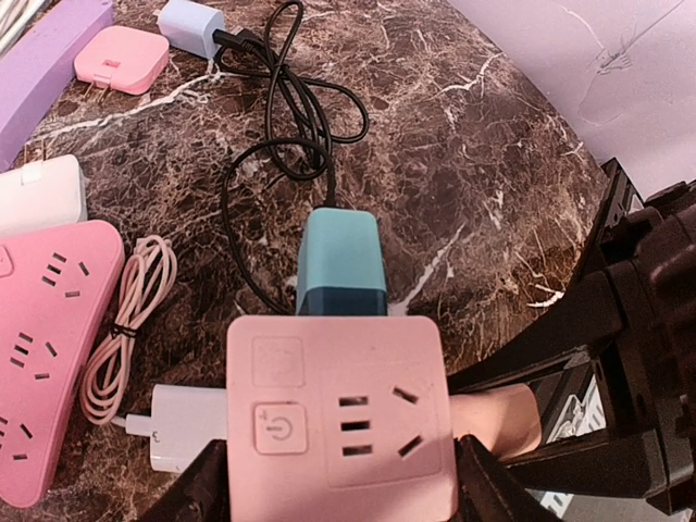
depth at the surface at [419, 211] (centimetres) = 27
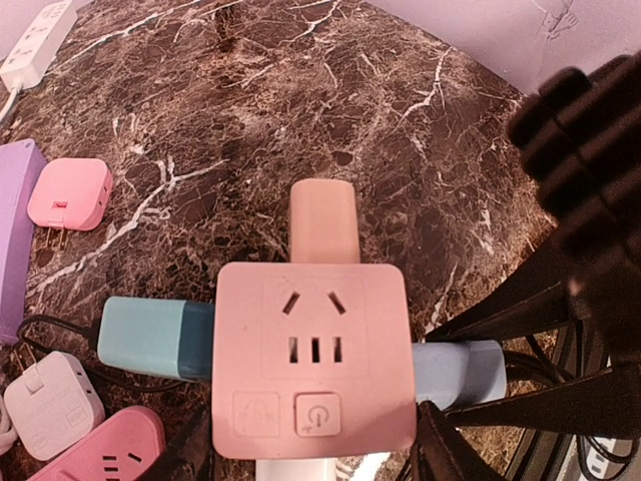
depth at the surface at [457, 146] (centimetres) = 30
